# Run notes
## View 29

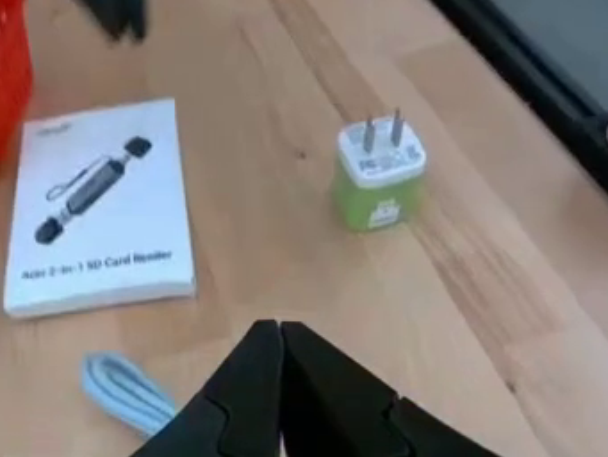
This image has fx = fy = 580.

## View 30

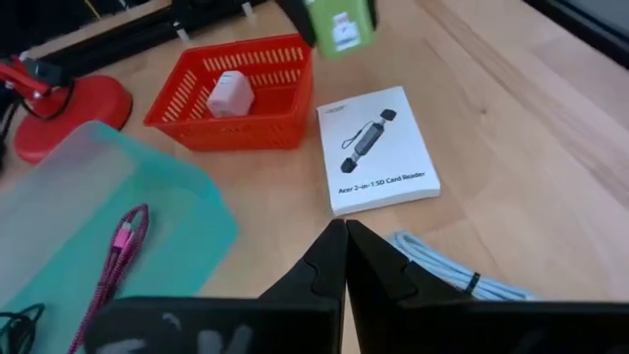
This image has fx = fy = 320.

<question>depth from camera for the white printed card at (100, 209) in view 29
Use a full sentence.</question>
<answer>From the lens, the white printed card at (100, 209) in view 29 is about 26.3 cm away.</answer>
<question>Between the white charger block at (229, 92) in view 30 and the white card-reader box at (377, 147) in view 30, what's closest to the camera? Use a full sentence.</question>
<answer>Comparing the white charger block at (229, 92) in view 30 and the white card-reader box at (377, 147) in view 30, the smaller distance from the camera belongs to the white card-reader box.</answer>
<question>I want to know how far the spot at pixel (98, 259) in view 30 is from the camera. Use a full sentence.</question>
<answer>The picture puts the spot at pixel (98, 259) in view 30 at a depth of 29.3 cm.</answer>
